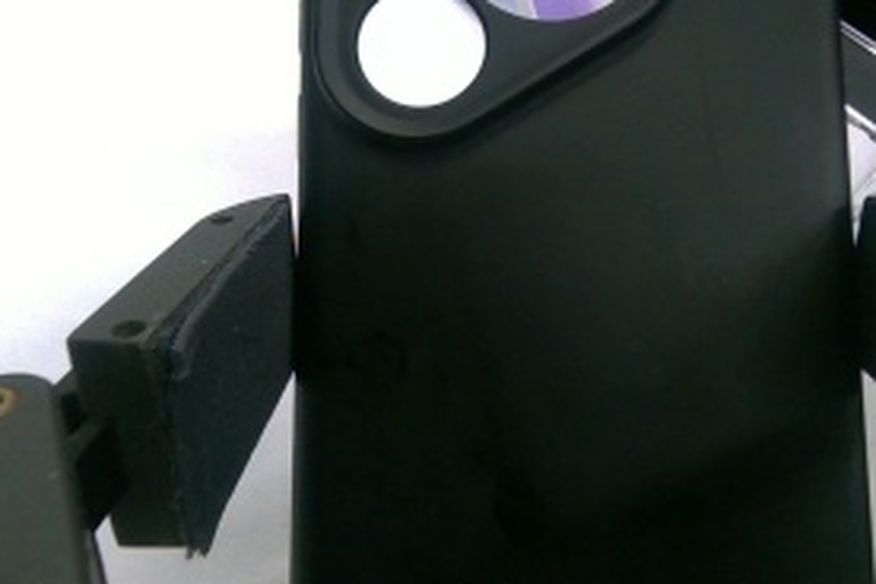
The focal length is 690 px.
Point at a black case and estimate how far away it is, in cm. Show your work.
Position in the image: (582, 442)
Edge pixels: (299, 225), (849, 225)
Span in the image = 849 - 299 = 550 px
Physical span ≈ 7.2 cm
Depth = focal length × physical span / span in the image = 690 × 7.2 / 550 = 9.0 cm
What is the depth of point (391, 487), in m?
0.083
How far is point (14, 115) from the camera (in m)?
0.199
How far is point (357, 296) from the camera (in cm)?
8.9
